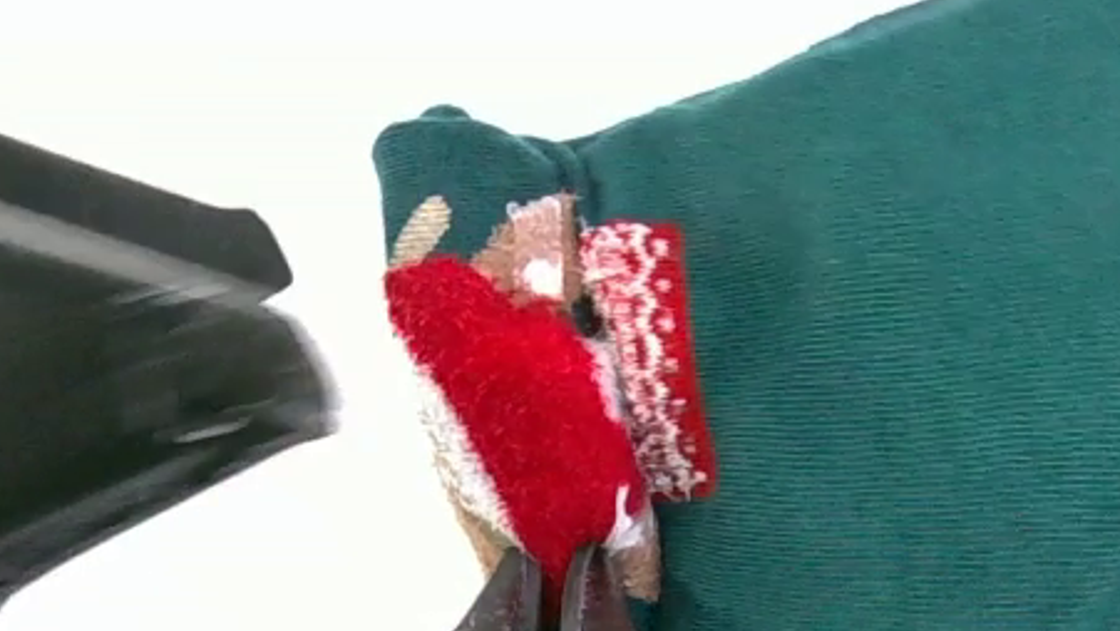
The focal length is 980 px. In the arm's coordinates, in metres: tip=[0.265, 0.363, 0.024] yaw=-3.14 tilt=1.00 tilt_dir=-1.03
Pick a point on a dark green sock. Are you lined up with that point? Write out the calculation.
Dark green sock: pixel (1031, 239)
Spot straight below the gripper: (561, 568)
Gap right in the picture: about 0.065 m
Gap up in the picture: about 0.045 m
Picture right, in the arm's axes = (cos(yaw), sin(yaw)) = (cos(-3.14), sin(-3.14)) = (-1.000, -0.002)
Picture up, in the arm's axes = (-sin(yaw), cos(yaw)) = (0.002, -1.000)
Move = gap right * picture right + gap up * picture up = 0.065 * (-1.000, -0.002) + 0.045 * (0.002, -1.000) = (-0.065, -0.045) m
Target = tip + move = (0.265, 0.363) + (-0.065, -0.045) = (0.200, 0.318) m
Length of the move = sqrt((-0.065)^2 + (-0.045)^2) = 0.079 m
Lined up (within 0.02 m)? 0.079 >= 0.02, so no
